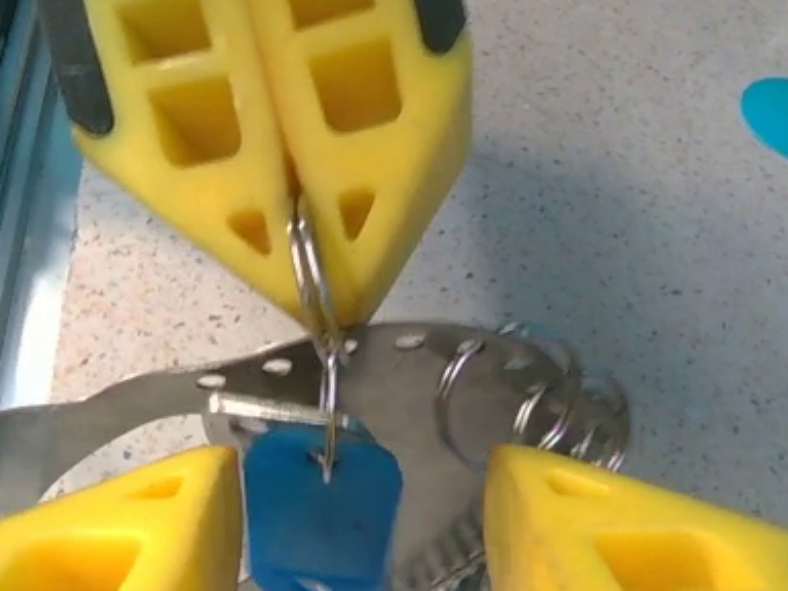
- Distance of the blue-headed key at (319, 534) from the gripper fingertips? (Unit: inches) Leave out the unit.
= 0.6
